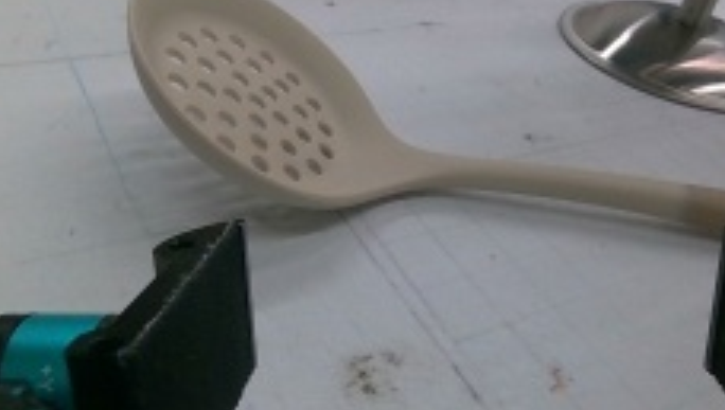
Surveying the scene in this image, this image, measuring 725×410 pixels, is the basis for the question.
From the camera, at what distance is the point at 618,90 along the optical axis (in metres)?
0.359

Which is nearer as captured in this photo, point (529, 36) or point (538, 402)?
point (538, 402)

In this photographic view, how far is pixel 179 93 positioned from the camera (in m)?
0.229

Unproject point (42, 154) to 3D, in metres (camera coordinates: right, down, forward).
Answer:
(-0.114, -0.018, 0.258)

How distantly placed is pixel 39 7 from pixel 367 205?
207 millimetres

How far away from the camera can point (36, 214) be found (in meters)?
0.232

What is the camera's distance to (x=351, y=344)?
0.662 ft

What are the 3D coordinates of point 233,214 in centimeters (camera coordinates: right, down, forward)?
(-4.4, 0.3, 24.3)

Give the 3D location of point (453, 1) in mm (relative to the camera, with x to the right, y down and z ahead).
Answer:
(56, -125, 427)

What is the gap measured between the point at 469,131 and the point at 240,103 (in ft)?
0.355

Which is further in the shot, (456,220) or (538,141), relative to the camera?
(538,141)

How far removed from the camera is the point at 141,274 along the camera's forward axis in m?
0.216

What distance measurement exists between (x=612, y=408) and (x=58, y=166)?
0.203 m

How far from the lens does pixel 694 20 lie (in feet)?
1.308

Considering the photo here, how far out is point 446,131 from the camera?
0.304 metres

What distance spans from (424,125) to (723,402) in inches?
6.50

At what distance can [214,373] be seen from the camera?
0.091m

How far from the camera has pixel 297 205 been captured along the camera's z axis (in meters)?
0.231

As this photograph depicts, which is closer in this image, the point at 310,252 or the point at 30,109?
the point at 310,252

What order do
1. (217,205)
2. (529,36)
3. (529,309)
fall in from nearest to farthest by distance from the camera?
(529,309), (217,205), (529,36)

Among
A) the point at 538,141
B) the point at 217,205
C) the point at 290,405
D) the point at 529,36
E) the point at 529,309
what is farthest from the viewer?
the point at 529,36

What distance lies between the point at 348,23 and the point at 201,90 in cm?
16.3
